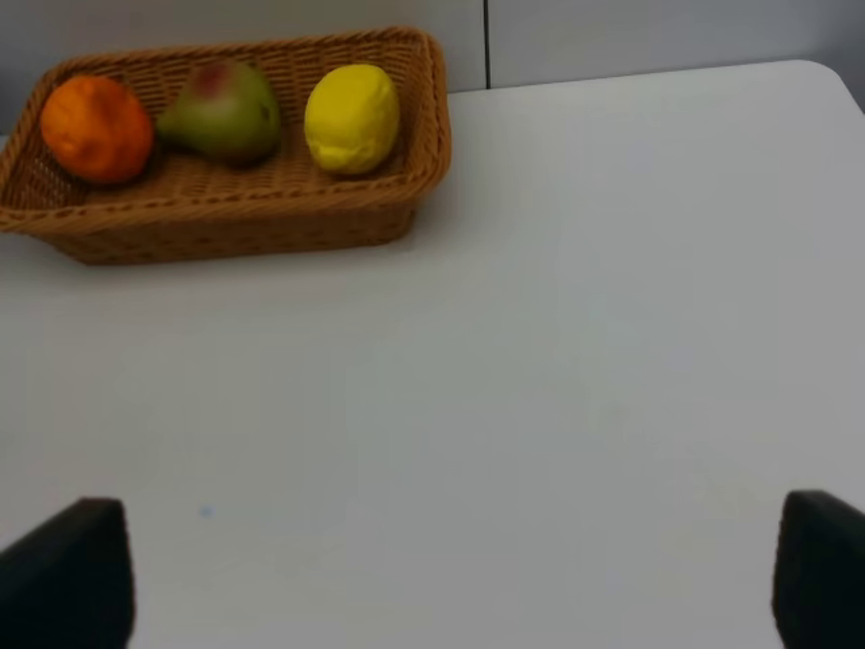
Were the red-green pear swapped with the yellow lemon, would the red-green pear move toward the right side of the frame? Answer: yes
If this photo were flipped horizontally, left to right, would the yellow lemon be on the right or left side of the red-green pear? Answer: left
